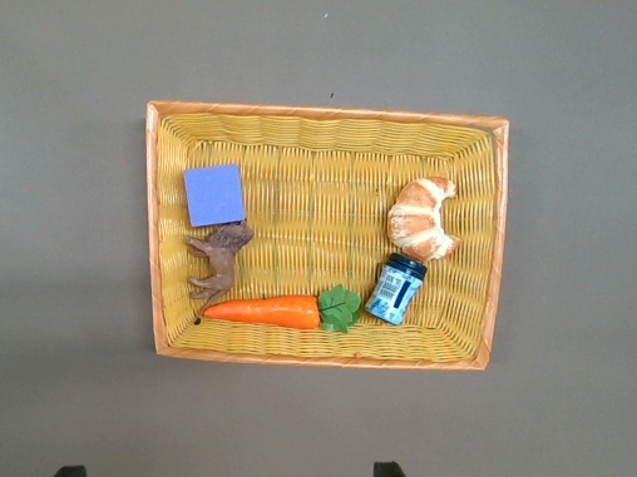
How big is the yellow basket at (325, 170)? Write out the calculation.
Physical size: about 39.7 cm
Opposite edges: (149, 229), (503, 244)
Apparent size = sqrt((503 - 149)^2 + (244 - 229)^2) = 354 px
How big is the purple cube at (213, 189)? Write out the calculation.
Physical size: about 6.0 cm
Opposite edges: (210, 167), (218, 223)
Apparent size = sqrt((218 - 210)^2 + (223 - 167)^2) = 57 px
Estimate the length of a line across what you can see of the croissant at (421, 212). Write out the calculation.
Physical size: about 9.6 cm
Opposite edges: (419, 179), (425, 261)
Apparent size = sqrt((425 - 419)^2 + (261 - 179)^2) = 82 px
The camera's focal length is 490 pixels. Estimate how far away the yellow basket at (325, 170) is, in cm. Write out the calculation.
Distance = focal length * physical size / apparent size = 490 * 39.7 / 354 = 55.0 cm
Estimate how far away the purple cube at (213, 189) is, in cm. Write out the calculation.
Distance = focal length * physical size / apparent size = 490 * 6.0 / 57 = 51.6 cm
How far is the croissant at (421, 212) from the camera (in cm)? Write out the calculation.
Distance = focal length * physical size / apparent size = 490 * 9.6 / 82 = 57.4 cm
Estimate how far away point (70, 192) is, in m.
0.593
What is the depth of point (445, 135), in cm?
54.0
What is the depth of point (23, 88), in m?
0.573
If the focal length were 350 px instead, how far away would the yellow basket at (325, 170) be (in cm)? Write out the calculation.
Distance = focal length * physical size / apparent size = 350 * 39.7 / 354 = 39.3 cm
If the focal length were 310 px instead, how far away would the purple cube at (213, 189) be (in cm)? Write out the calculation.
Distance = focal length * physical size / apparent size = 310 * 6.0 / 57 = 32.6 cm
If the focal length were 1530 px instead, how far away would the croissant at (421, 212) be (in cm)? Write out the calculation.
Distance = focal length * physical size / apparent size = 1530 * 9.6 / 82 = 179.1 cm
